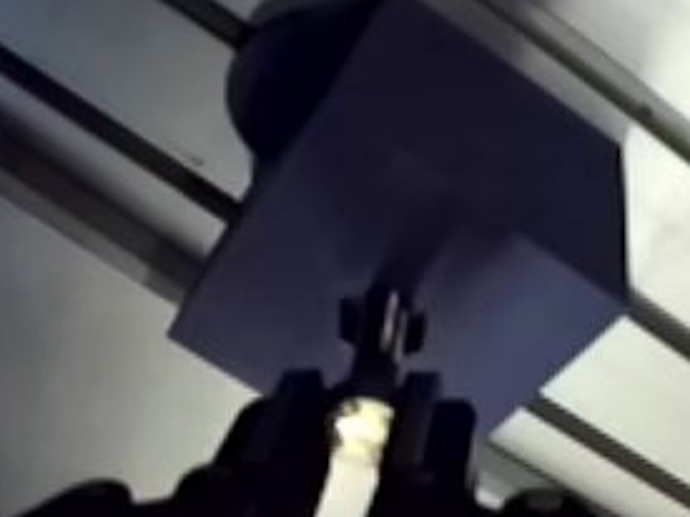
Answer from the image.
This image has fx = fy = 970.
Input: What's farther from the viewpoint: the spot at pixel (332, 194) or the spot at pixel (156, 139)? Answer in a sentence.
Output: The spot at pixel (156, 139) is further.
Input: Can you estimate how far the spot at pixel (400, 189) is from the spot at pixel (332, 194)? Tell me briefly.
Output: roughly 1.4 cm
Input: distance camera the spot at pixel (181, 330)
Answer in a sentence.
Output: I'd estimate 21.8 cm.
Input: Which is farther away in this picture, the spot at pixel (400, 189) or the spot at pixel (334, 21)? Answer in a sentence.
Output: The spot at pixel (334, 21) is farther.
